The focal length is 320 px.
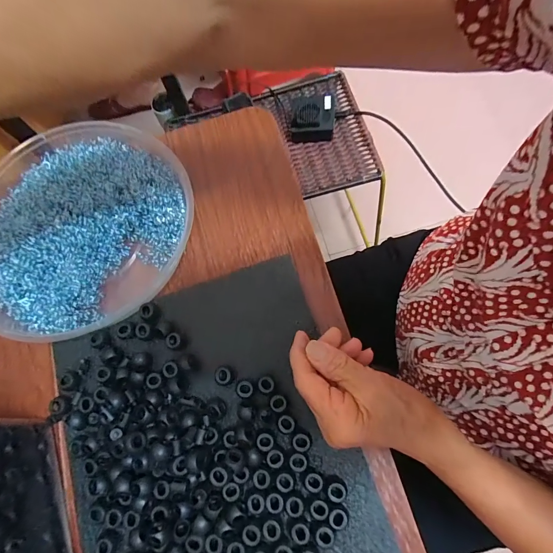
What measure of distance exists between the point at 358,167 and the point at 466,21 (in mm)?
463

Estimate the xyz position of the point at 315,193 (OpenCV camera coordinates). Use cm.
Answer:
(6.9, -14.8, 58.6)

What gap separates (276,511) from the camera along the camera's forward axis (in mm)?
240

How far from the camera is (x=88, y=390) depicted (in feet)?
0.952

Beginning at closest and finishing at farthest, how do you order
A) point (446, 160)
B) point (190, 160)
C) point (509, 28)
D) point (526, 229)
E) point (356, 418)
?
point (509, 28) < point (526, 229) < point (356, 418) < point (190, 160) < point (446, 160)

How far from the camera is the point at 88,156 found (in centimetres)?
33.7

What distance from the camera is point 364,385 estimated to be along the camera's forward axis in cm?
21.8

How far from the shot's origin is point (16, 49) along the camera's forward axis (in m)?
0.154

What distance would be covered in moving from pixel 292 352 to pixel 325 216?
0.738 m

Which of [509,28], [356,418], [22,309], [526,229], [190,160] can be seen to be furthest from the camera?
[190,160]

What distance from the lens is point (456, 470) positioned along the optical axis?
21.4cm

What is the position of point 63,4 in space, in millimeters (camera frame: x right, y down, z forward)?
(-94, -119, 148)

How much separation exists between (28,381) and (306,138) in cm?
56.8

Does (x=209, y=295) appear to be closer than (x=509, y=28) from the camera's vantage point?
No

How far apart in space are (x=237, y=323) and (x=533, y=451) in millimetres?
275

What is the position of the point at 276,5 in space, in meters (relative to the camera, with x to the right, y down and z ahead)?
(0.000, -0.125, 0.158)

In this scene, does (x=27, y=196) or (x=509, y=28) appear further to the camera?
(x=27, y=196)

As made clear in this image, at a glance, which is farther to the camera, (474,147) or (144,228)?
(474,147)

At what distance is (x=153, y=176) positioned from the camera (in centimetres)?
33.0

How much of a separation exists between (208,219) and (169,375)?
0.168 metres

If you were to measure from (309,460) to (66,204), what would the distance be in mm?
325

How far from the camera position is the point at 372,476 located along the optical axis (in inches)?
10.10

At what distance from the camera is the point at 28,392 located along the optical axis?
30.4cm
